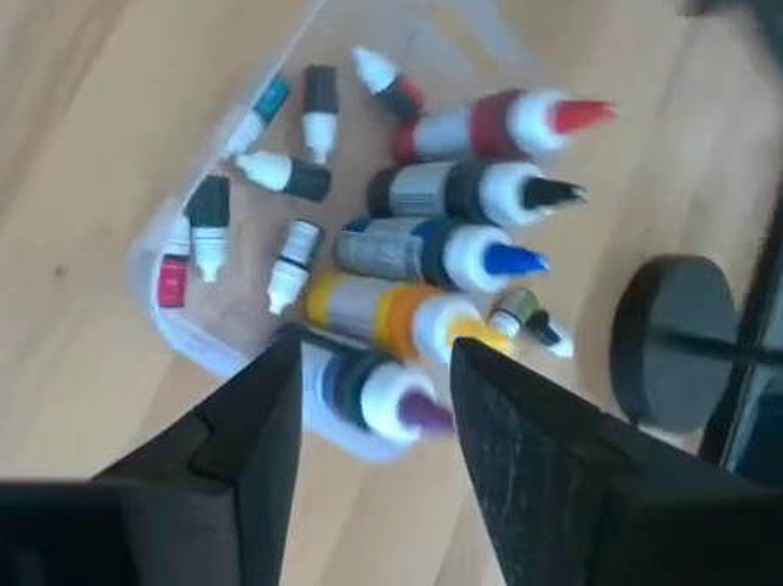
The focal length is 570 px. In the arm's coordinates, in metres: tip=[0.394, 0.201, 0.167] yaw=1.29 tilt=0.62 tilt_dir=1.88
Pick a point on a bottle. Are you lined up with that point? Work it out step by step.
Bottle: pixel (447, 253)
Spot straight below the gripper: (138, 303)
Gap right in the picture ~ 0.109 m
Gap up in the picture ~ 0.023 m
Picture right, in the arm's axes = (cos(yaw), sin(yaw)) = (cos(1.29), sin(1.29)) = (0.277, 0.961)
Picture up, in the arm's axes = (-sin(yaw), cos(yaw)) = (-0.961, 0.277)
Move = gap right * picture right + gap up * picture up = 0.109 * (0.277, 0.961) + 0.023 * (-0.961, 0.277) = (0.008, 0.111) m
Target = tip + move = (0.394, 0.201) + (0.008, 0.111) = (0.402, 0.312) m
Length of the move = sqrt(0.008**2 + 0.111**2) = 0.111 m
Lined up (within 0.02 m)? 0.111 >= 0.02, so no
